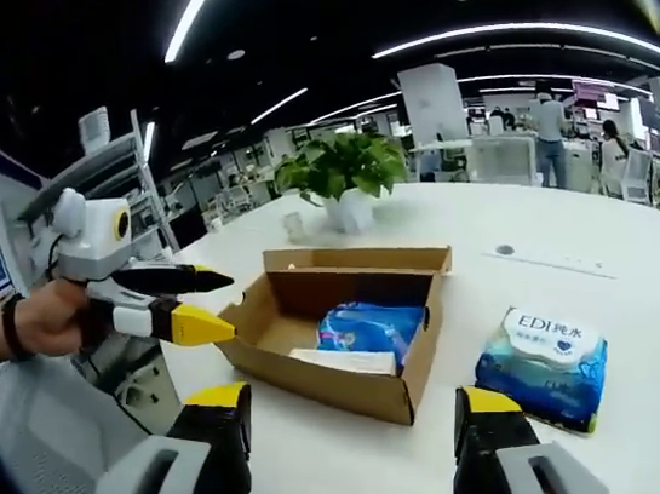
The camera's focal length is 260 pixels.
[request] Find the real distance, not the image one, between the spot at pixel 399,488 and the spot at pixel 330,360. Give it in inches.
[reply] Somewhere around 6.0in.
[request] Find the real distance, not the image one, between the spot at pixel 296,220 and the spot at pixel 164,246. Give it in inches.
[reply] Somewhere around 74.6in.
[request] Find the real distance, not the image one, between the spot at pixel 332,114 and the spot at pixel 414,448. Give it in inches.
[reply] Somewhere around 254.0in.
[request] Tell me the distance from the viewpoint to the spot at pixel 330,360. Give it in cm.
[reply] The spot at pixel 330,360 sits about 24.8cm away.
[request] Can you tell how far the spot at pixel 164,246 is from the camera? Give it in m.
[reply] Approximately 2.047m.
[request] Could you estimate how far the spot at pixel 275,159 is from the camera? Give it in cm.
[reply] Roughly 598.1cm.
